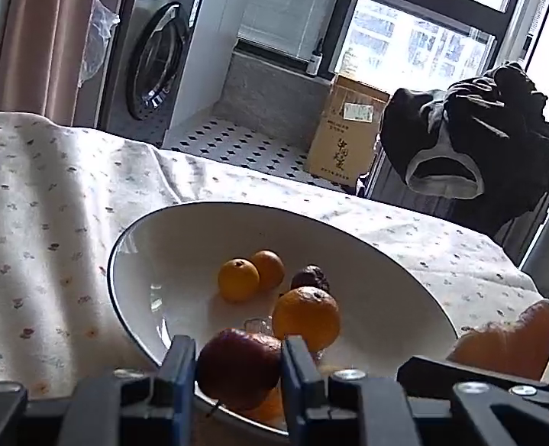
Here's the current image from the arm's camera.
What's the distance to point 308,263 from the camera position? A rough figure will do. 0.39 m.
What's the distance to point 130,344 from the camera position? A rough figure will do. 0.28 m.
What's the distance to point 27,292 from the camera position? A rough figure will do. 0.29 m.
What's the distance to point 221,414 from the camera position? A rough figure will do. 0.23 m.
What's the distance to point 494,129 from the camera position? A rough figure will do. 1.16 m.
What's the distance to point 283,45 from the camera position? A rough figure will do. 2.87 m.
